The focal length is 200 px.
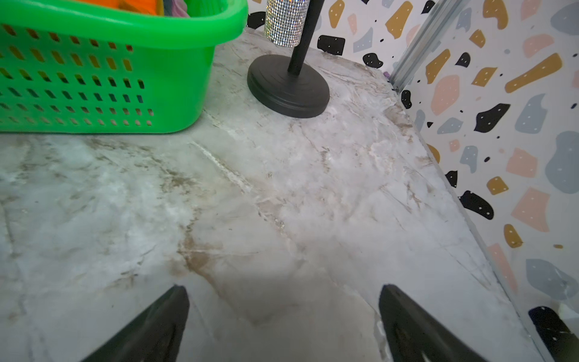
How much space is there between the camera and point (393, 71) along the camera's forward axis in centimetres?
45.3

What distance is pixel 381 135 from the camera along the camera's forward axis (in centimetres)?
27.8

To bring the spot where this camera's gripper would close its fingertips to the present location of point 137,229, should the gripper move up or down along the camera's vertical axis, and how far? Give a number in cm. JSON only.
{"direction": "up", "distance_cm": 2.1}

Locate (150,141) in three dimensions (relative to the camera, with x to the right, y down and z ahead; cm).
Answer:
(-11.4, -3.0, 17.2)

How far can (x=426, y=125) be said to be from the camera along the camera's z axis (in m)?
0.390

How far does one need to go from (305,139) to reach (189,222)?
0.143m

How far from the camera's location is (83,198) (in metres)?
0.134

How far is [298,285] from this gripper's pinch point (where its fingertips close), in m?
0.049

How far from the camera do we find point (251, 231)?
6.01 inches

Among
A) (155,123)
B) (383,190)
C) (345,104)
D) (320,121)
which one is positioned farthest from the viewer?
(345,104)

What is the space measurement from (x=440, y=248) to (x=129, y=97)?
0.923ft

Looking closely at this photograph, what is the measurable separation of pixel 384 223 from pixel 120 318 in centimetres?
20.2

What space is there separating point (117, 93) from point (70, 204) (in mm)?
73

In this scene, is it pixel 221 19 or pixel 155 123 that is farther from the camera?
pixel 155 123

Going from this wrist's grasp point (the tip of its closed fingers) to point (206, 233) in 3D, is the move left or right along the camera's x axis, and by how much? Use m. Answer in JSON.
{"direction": "left", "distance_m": 0.056}

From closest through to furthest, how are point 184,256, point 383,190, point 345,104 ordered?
point 184,256
point 383,190
point 345,104

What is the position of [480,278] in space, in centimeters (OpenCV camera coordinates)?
(18.1, 8.5, 18.8)

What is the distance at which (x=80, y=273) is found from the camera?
11.2 cm

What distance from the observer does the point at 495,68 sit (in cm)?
29.5

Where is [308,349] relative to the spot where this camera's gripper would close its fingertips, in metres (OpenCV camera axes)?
(0.013, 0.044, 0.026)

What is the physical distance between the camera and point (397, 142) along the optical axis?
281mm

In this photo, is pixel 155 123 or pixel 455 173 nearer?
pixel 155 123

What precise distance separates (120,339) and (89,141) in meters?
0.157

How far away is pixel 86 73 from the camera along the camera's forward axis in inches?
4.44

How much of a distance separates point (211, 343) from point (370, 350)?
98 mm

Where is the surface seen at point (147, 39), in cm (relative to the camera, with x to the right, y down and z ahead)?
(-6.3, -5.9, 9.2)

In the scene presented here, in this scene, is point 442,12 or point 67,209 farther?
point 442,12
